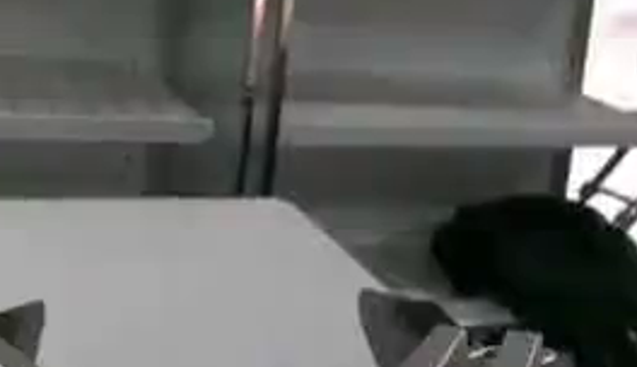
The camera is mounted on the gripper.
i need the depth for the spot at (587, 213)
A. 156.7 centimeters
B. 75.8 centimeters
A.
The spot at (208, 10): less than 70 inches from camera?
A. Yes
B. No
A.
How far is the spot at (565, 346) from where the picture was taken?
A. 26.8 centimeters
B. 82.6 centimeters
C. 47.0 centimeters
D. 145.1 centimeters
D.
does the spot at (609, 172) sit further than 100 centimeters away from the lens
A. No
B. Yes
B.
